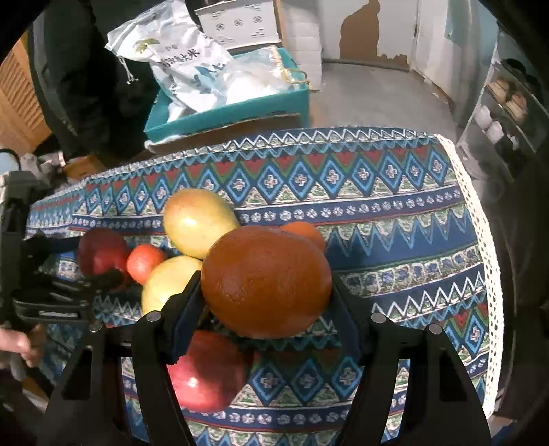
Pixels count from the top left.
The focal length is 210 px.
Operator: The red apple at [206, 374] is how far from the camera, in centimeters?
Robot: 10.7
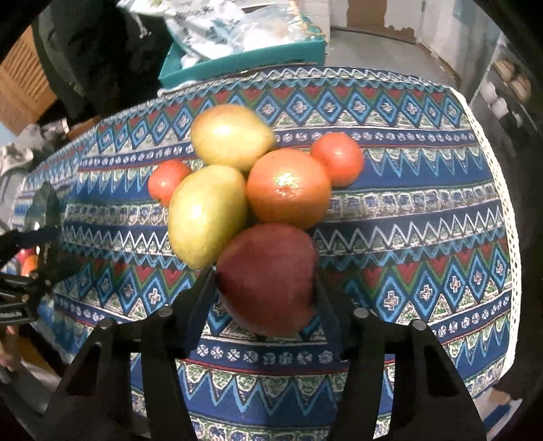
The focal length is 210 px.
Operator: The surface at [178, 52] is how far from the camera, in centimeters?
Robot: 38.1
